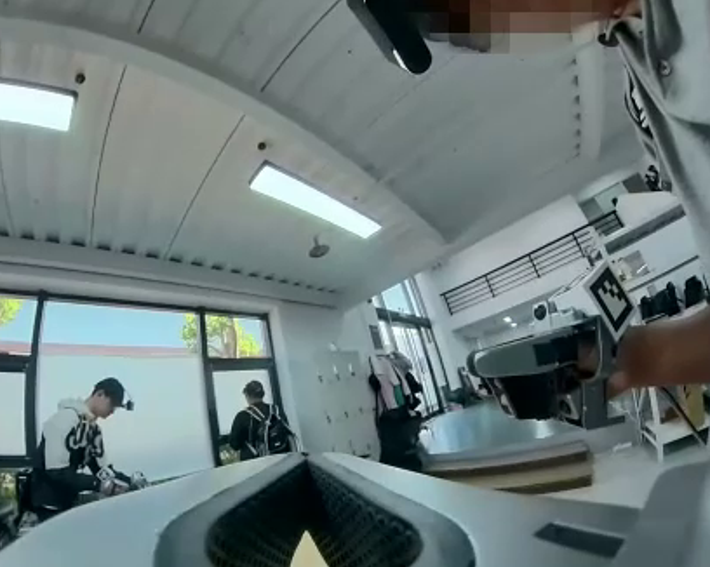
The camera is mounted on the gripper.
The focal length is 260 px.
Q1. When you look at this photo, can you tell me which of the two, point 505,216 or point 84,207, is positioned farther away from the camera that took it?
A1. point 505,216

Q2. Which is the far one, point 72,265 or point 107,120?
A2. point 72,265

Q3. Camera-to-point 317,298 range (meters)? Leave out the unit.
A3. 3.91

